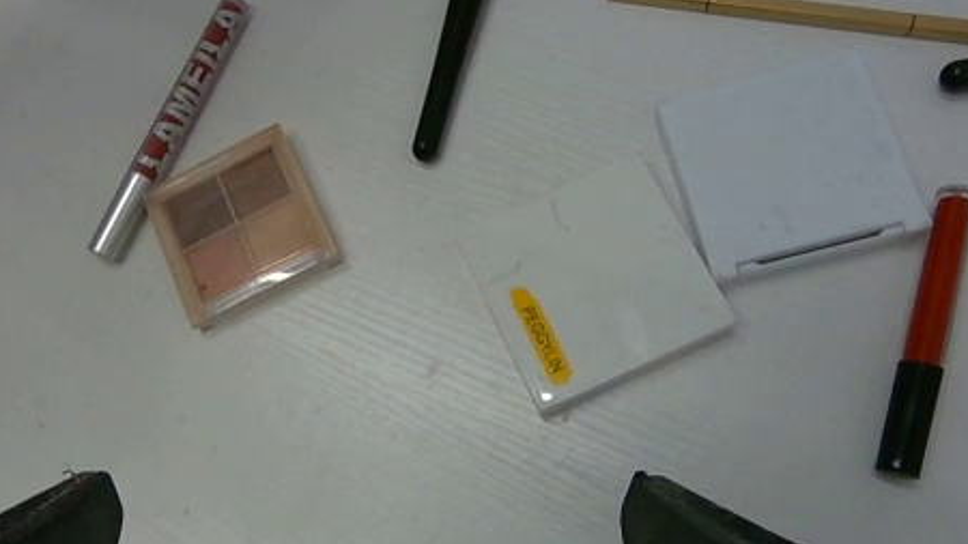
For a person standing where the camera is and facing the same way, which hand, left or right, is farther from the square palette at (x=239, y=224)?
right
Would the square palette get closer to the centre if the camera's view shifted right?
no
